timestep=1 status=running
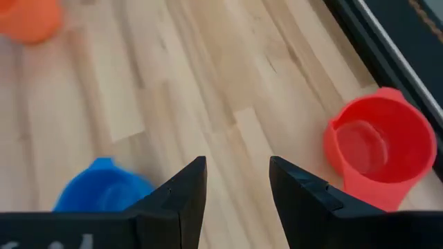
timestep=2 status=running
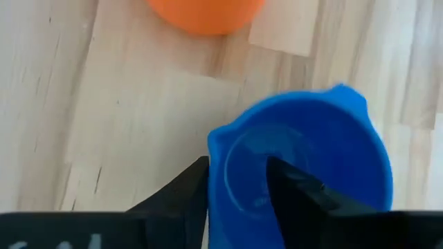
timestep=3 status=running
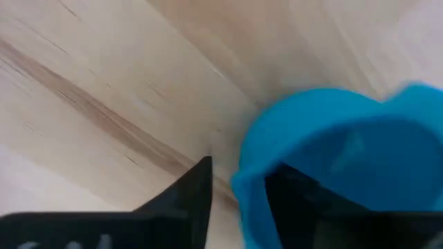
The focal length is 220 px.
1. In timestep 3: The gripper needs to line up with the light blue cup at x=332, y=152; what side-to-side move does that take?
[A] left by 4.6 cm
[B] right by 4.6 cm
[B] right by 4.6 cm
